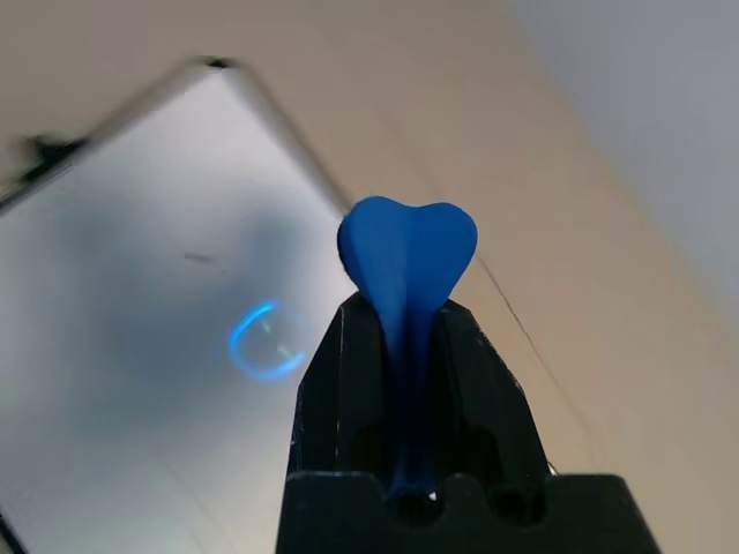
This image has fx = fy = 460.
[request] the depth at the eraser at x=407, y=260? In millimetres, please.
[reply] That's 112 mm.
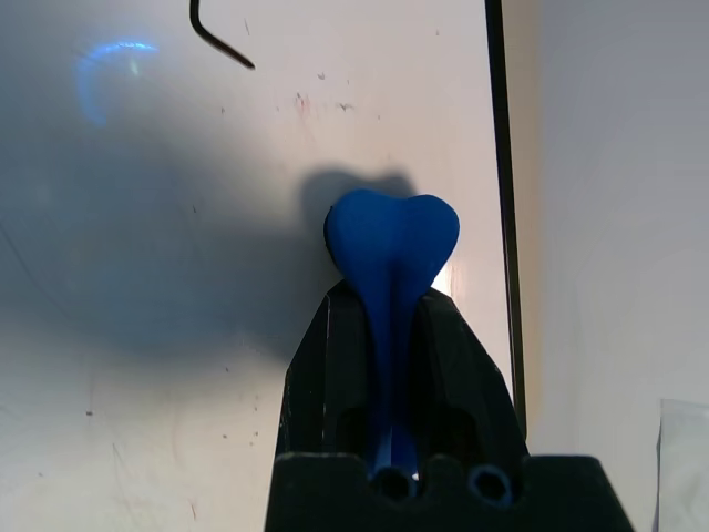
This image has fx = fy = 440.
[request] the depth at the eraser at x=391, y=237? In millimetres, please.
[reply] That's 114 mm.
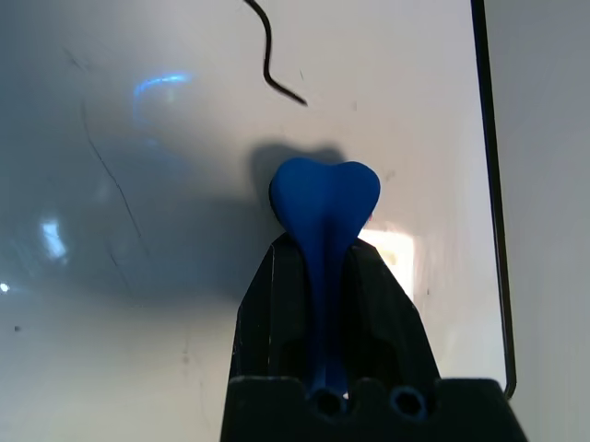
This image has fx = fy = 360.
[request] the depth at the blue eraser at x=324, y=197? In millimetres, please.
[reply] That's 115 mm.
